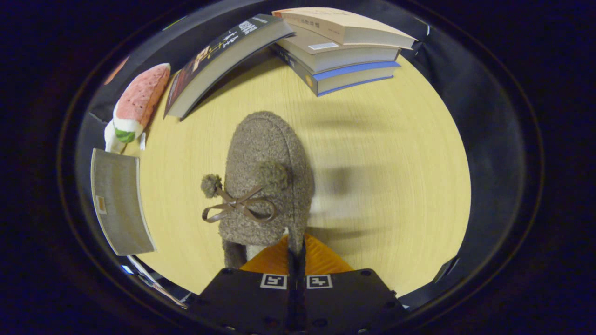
| deeper object, pixel (270, 255) vs pixel (334, 213) | Pixel (334, 213). |
| depth order the bench located at (382, 153) vs pixel (339, 263) - farther | The bench located at (382, 153). |
| pixel (284, 97) depth from viewpoint | 0.20 meters. |
| pixel (249, 81) depth from viewpoint | 0.21 meters. |
| pixel (389, 129) camera distance | 0.18 meters. |
